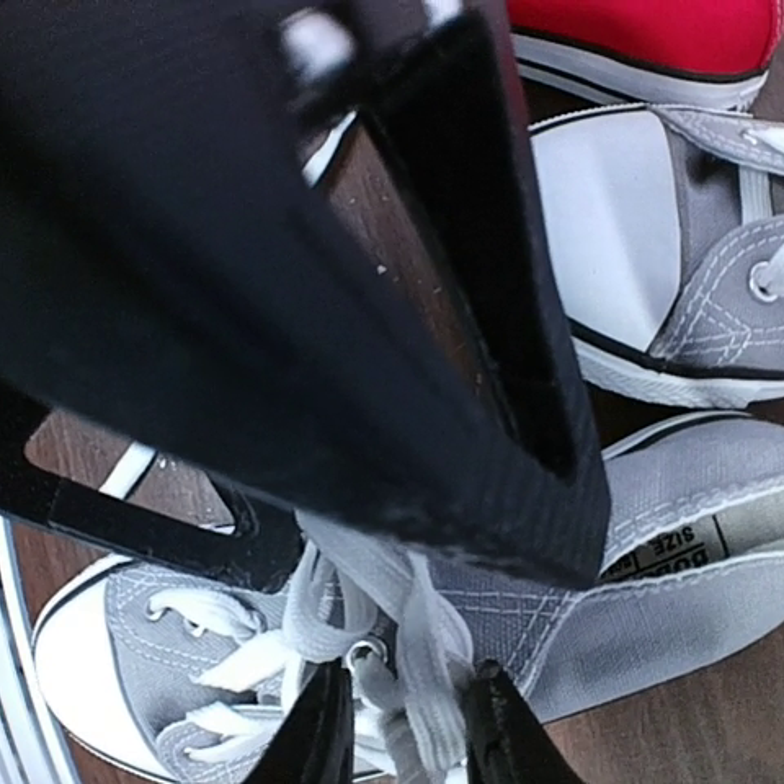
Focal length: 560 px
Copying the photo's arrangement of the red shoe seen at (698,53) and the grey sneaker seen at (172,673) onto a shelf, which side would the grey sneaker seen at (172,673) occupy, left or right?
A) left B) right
A)

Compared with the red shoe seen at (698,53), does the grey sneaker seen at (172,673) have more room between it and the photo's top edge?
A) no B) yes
B)

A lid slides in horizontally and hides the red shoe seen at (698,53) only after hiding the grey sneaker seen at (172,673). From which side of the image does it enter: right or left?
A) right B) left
B)

